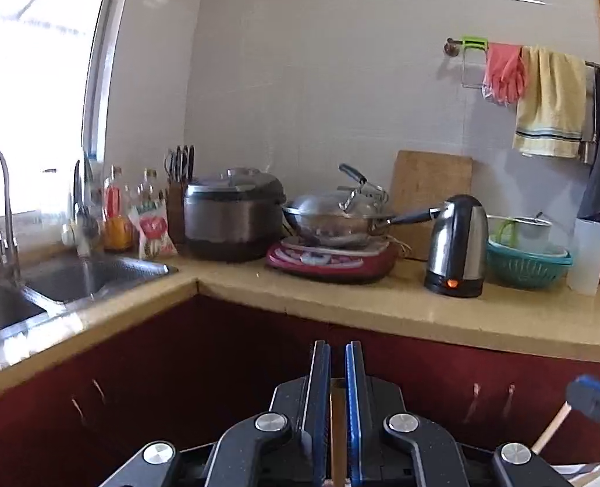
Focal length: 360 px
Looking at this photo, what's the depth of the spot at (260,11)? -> That's 132 centimetres.
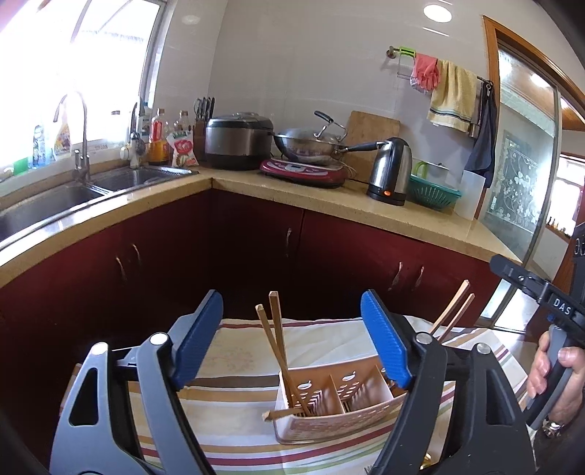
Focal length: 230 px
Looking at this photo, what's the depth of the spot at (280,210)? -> That's 71 centimetres.
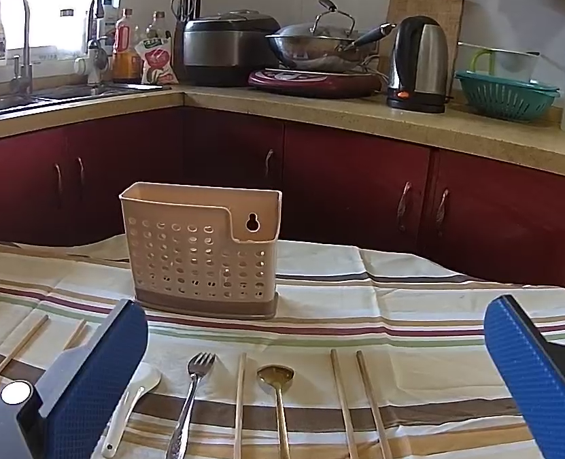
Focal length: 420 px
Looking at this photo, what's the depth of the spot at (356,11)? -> That's 133 centimetres.
